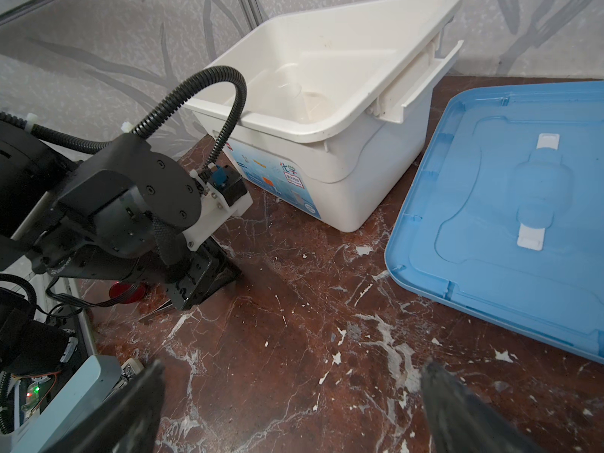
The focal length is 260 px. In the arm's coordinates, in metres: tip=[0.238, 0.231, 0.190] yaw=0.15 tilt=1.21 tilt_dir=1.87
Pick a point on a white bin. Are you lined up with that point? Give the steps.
White bin: at (342, 71)
Where the gripper would land if it went straight down: (360, 426)
Error right in the picture ≈ 0.066 m (measured parallel to the ground, though from here the point appears left of the landing spot)
Error up in the picture ≈ 0.412 m
Picture right, in the arm's axes = (cos(yaw), sin(yaw)) = (cos(0.15), sin(0.15)) = (0.989, 0.149)
Picture up, in the arm's axes = (-sin(yaw), cos(yaw)) = (-0.149, 0.989)
Move = error right · picture right + error up · picture up = 0.066 · (0.989, 0.149) + 0.412 · (-0.149, 0.989) = (0.004, 0.417) m
Target = tip + move = (0.238, 0.231) + (0.004, 0.417) = (0.242, 0.648) m
Length of the move = √(0.004² + 0.417²) = 0.417 m
Lined up (within 0.02 m)? 0.417 ≥ 0.02, so no
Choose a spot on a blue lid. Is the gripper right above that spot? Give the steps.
Blue lid: at (526, 238)
Where the gripper would land if it went straight down: (360, 426)
Error right in the picture ≈ 0.193 m
Error up in the picture ≈ 0.136 m
Picture right, in the arm's axes = (cos(yaw), sin(yaw)) = (cos(0.15), sin(0.15)) = (0.989, 0.149)
Picture up, in the arm's axes = (-sin(yaw), cos(yaw)) = (-0.149, 0.989)
Move = error right · picture right + error up · picture up = 0.193 · (0.989, 0.149) + 0.136 · (-0.149, 0.989) = (0.171, 0.163) m
Target = tip + move = (0.238, 0.231) + (0.171, 0.163) = (0.409, 0.394) m
Length of the move = √(0.171² + 0.163²) = 0.236 m
Lined up (within 0.02 m)? 0.236 ≥ 0.02, so no
